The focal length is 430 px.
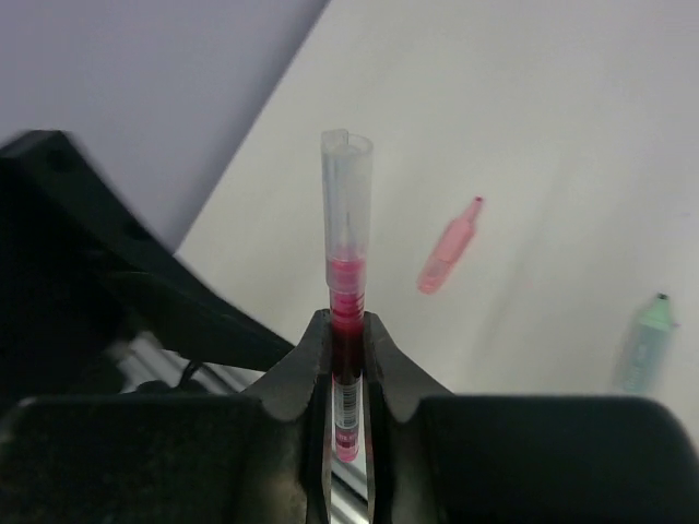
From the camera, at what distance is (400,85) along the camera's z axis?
0.584 meters

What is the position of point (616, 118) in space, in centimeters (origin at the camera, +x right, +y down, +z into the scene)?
(26.3, -14.9, 42.4)

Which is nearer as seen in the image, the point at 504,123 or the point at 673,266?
the point at 673,266

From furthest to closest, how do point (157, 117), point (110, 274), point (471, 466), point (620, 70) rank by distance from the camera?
point (157, 117) > point (620, 70) > point (110, 274) > point (471, 466)

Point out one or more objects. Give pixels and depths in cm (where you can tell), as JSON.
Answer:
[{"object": "bench", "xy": [524, 131], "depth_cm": 46.7}, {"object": "red pen", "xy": [344, 290], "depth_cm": 11.7}, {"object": "clear cap", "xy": [346, 181]}]

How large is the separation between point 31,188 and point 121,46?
0.543 m

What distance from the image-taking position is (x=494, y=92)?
0.506m

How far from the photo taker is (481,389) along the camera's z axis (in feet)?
1.284

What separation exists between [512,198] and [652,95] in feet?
0.533

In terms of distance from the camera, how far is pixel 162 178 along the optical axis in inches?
26.08

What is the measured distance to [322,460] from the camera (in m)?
0.082

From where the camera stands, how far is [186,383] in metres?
0.554

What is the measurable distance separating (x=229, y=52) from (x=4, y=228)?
637 millimetres

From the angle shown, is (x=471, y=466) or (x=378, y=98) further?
(x=378, y=98)

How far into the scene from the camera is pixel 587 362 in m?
0.358

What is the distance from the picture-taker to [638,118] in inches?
16.26

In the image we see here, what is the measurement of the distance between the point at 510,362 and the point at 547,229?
13.5 cm

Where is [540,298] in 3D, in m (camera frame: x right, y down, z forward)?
(0.173, 0.030, 0.395)
